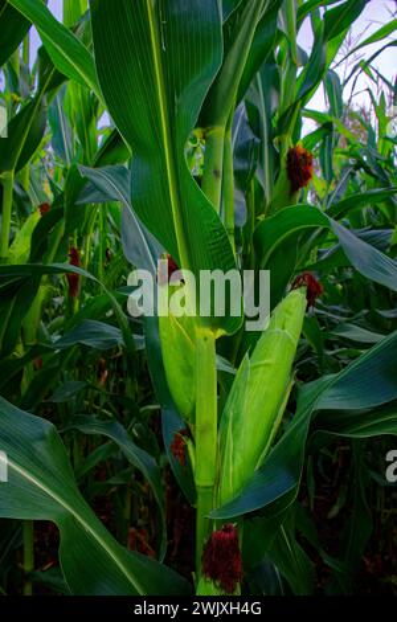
Prompt: depth of the corn ear at (258, 397)
Give it in cm. Roughly is fine.
Response: 91

Prompt: I'd like the distance from the camera to the point at (192, 97). Give it in cm. Roughly is fine.
Response: 83

Prompt: Estimate, in the real 3D scene, the distance from the red corn silk at (222, 559) to the corn ear at (258, 397). Give it in cm. Roughly is fine.
Response: 17

